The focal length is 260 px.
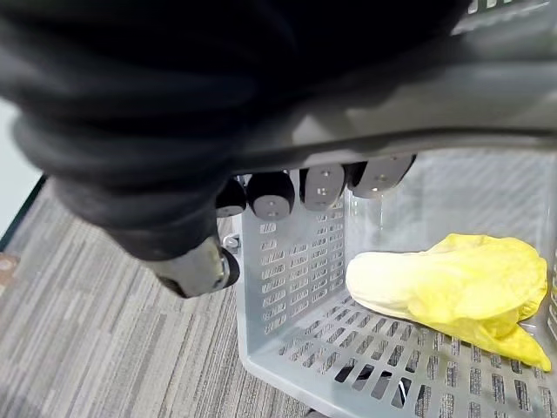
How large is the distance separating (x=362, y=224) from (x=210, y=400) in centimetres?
65.4

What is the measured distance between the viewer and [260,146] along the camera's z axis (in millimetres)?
67

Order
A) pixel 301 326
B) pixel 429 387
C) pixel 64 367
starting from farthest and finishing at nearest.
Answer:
pixel 64 367 > pixel 301 326 > pixel 429 387

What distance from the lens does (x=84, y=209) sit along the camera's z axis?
0.06m

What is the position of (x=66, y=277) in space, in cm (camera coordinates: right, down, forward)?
(-94.9, 26.6, 121.5)

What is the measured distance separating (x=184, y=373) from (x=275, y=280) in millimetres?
699

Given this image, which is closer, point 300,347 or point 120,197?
point 120,197

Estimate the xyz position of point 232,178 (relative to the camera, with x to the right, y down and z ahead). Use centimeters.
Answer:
(-1.6, -1.7, 10.7)

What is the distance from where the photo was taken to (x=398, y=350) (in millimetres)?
237

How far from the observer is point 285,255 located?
26.5 centimetres

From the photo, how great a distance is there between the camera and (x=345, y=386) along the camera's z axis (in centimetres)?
20.3

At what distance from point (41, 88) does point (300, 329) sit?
0.28 m

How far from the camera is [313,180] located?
94 mm

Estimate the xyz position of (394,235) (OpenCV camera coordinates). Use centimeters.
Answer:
(15.3, 2.0, 33.0)

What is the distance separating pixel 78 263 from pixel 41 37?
1.50 metres

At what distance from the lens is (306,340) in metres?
0.26

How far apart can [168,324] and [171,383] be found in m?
0.18

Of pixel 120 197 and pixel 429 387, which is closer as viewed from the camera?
pixel 120 197

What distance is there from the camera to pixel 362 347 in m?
0.25

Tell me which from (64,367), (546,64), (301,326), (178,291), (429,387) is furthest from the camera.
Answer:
(64,367)

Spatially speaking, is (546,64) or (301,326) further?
(301,326)

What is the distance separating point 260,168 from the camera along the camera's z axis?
0.239 feet

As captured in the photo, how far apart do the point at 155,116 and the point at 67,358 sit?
1322 millimetres
